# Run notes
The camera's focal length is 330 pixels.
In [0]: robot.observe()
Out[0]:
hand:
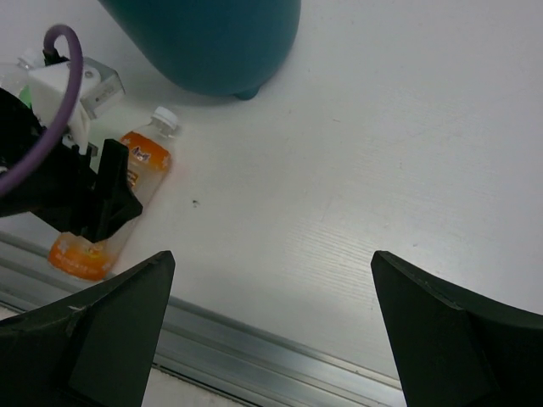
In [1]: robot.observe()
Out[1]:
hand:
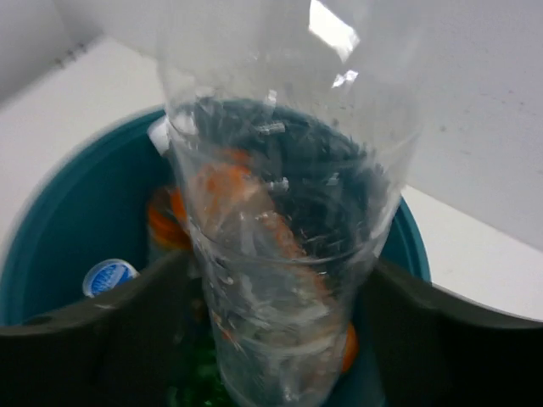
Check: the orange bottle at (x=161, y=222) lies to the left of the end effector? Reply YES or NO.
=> YES
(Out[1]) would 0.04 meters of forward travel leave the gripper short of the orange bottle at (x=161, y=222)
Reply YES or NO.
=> YES
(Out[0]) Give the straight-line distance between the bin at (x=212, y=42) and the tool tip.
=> about 0.261 meters
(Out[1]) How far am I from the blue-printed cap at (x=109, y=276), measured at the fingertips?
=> about 0.117 meters
